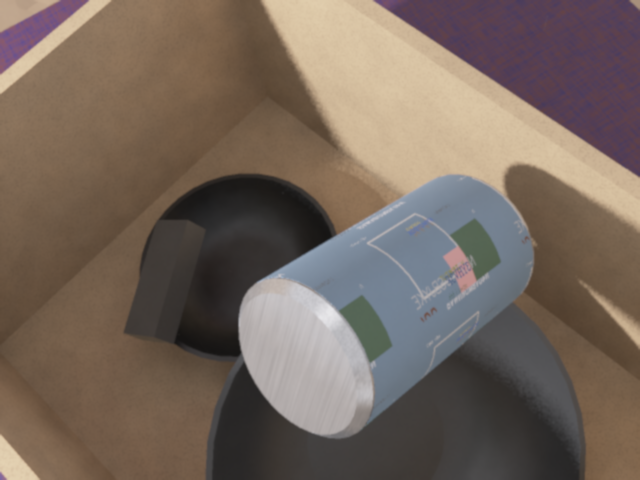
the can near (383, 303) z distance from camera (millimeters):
304
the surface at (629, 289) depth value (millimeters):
412
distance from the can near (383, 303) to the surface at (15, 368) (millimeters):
314
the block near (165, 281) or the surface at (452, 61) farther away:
block near (165, 281)
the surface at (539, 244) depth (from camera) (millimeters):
448
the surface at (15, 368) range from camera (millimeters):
529
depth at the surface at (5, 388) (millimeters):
438
